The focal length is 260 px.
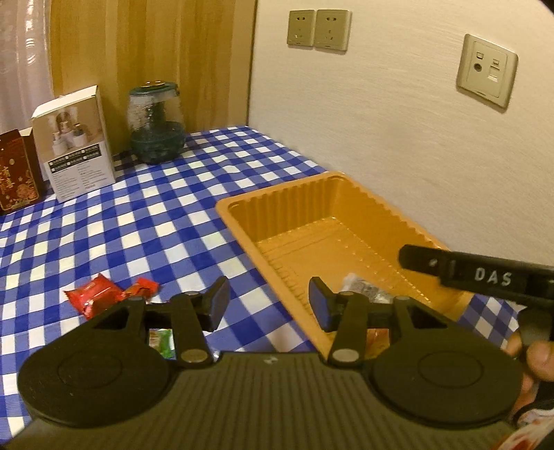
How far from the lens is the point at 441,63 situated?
26.1 centimetres

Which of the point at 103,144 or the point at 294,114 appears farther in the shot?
the point at 294,114

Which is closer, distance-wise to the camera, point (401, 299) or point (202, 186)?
point (401, 299)

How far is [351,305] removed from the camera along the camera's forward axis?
8.8 centimetres

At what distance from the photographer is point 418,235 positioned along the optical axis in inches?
11.42

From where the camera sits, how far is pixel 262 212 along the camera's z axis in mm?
335

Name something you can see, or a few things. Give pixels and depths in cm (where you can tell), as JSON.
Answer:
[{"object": "orange plastic tray", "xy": [311, 194], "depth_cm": 36.9}, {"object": "wall", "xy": [397, 121], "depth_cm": 36.6}, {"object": "white box", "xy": [75, 141], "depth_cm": 34.6}, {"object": "dark glass jar", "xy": [156, 128]}]

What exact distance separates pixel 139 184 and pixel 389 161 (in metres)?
0.452

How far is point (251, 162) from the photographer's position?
1.745ft

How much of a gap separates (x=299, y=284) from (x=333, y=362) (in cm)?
24.4

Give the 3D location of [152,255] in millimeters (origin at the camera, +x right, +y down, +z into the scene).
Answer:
(-154, 48, 313)

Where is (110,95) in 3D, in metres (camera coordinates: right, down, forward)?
(-0.352, -0.272, 0.445)

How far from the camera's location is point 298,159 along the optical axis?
0.557 m

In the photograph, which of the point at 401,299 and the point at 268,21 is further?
the point at 268,21

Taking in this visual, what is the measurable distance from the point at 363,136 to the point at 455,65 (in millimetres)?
220

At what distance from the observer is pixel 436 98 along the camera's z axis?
29.5 centimetres

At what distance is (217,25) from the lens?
493 mm

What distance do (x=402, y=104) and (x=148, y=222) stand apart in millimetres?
440
